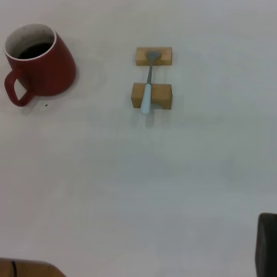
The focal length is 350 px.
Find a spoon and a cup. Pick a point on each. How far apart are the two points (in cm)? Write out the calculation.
Spoon: pixel (147, 86), depth ≈ 54.1 cm
Cup: pixel (40, 60), depth ≈ 51.4 cm
Difference in the image plane ≈ 15.5 cm
Depth difference = 54.1 − 51.4 = 2.7 cm
Distance = √(difference in the image plane² + depth difference²) = √(15.5² + 2.7²) = 15.7 cm
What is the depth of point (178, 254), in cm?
44.4
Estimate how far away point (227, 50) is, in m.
0.607
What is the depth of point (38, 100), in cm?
56.7
